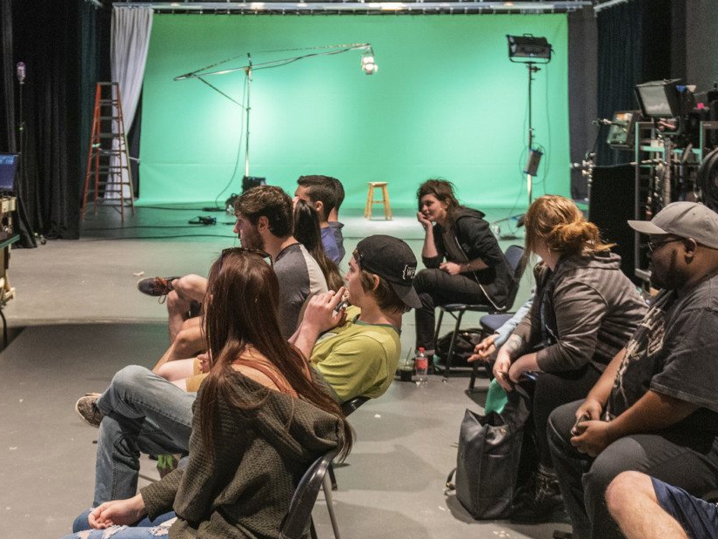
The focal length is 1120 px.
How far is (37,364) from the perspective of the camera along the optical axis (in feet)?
20.7

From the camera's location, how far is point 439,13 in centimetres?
1943

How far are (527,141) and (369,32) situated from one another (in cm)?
334

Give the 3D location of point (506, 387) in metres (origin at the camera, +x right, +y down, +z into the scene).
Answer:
(0.51, 0.41, 3.86)

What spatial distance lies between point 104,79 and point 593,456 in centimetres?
1628

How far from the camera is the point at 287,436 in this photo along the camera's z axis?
6.89 ft

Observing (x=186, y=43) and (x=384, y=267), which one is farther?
(x=186, y=43)

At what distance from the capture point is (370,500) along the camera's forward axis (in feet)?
13.4

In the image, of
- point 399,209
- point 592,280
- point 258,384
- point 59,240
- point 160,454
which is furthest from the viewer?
point 399,209

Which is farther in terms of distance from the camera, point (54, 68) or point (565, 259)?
point (54, 68)

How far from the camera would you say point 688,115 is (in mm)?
9460

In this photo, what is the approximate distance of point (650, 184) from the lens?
32.6 feet

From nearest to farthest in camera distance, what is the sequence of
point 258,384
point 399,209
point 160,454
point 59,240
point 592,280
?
1. point 258,384
2. point 160,454
3. point 592,280
4. point 59,240
5. point 399,209

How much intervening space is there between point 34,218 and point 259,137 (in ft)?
22.3

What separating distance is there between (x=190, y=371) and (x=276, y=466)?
130 cm

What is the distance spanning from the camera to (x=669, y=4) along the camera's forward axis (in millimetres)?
16877

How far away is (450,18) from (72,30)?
811 centimetres

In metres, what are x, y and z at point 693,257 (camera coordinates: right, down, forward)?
(0.86, -0.03, 2.93)

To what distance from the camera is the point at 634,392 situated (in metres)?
3.05

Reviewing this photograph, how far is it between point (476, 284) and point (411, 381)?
64 cm

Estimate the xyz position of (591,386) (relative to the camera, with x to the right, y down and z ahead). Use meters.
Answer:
(0.77, 0.39, 3.71)

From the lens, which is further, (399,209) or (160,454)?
(399,209)

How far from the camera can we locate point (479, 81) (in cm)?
1980
